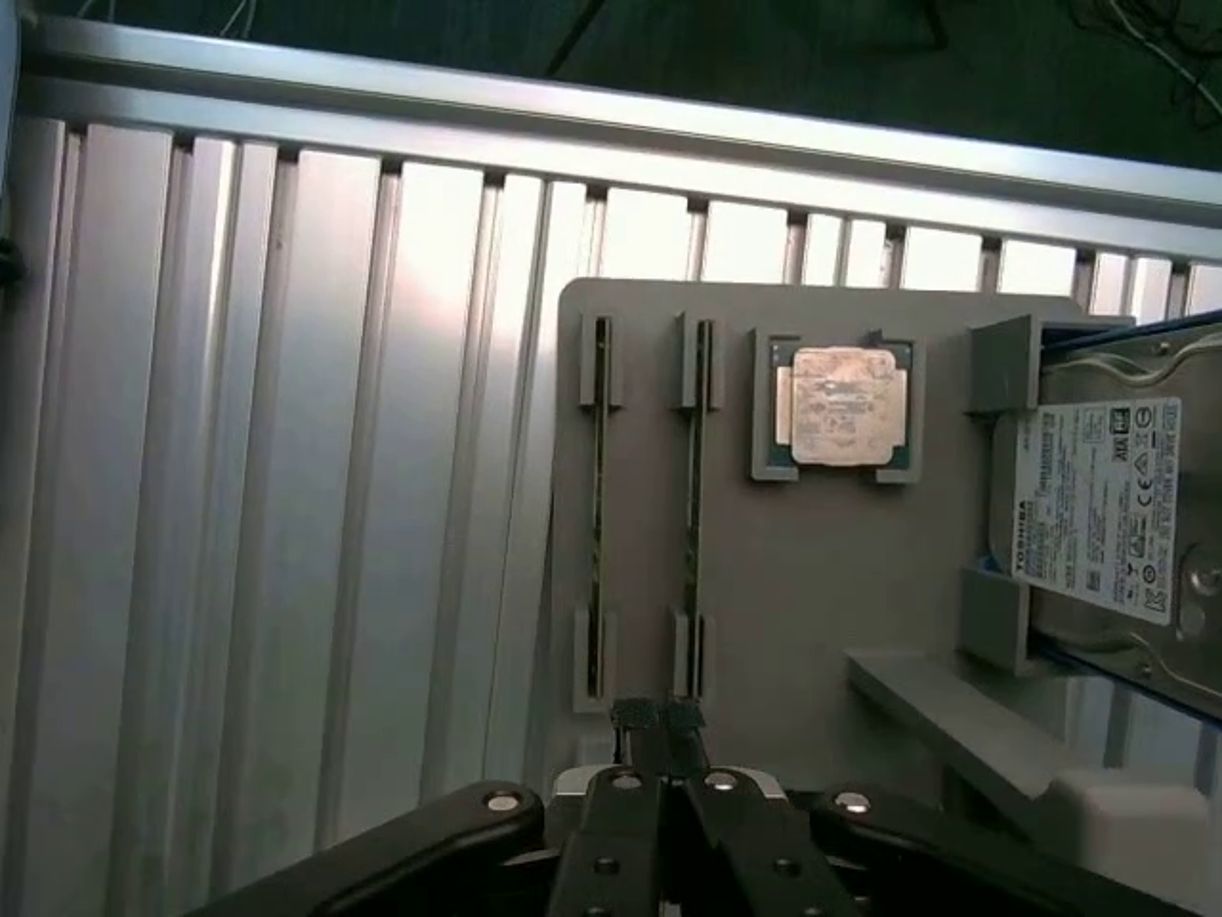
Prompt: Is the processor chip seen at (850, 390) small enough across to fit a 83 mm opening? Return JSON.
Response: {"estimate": true}

